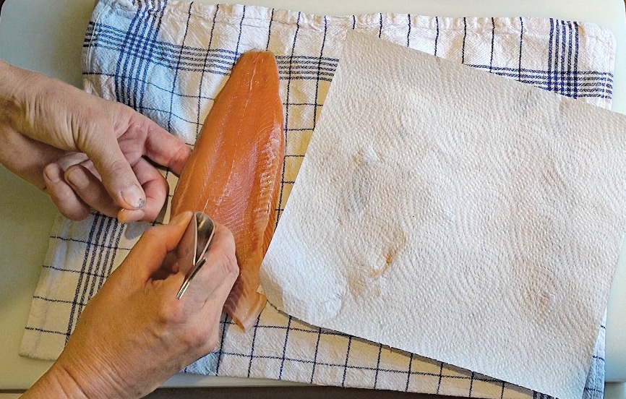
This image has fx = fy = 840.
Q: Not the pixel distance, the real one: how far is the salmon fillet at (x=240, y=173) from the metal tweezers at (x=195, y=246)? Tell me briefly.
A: roughly 5.2in
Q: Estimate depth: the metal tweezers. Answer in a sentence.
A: The depth is 22.4in.
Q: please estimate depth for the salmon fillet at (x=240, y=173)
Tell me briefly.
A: Somewhere near 27.2in.
